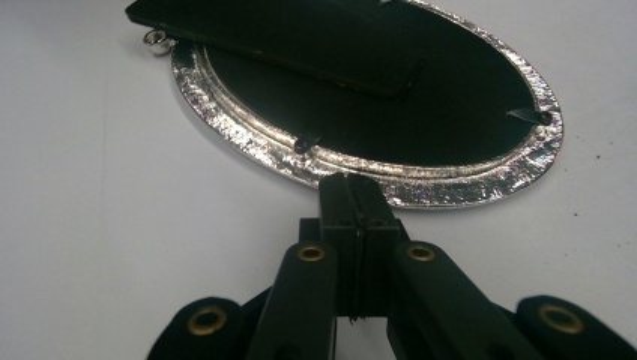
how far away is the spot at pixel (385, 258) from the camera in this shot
7.2 centimeters
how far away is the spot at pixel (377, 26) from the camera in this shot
15.9 centimeters
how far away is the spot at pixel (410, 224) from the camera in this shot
9.9 centimeters
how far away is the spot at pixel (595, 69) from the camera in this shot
15.7 centimeters
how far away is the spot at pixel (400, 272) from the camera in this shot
6.2 centimeters
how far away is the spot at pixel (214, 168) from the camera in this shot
12.4 centimeters
